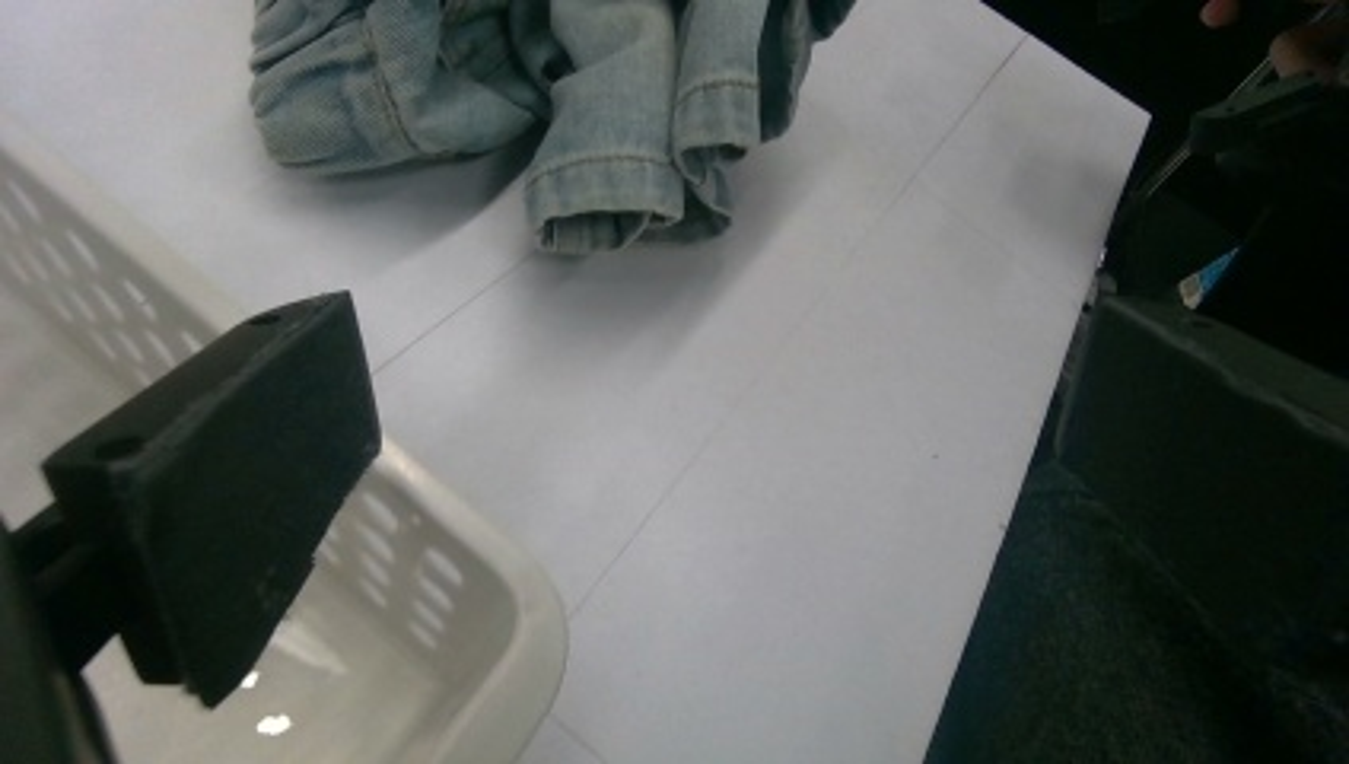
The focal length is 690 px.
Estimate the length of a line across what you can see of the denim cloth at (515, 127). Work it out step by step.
Real size ~ 18.9 cm
Opposite edges: (259, 127), (784, 127)
Size in the image = 784 - 259 = 525 px
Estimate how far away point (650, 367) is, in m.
0.24
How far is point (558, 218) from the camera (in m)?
0.23
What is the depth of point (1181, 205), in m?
0.93
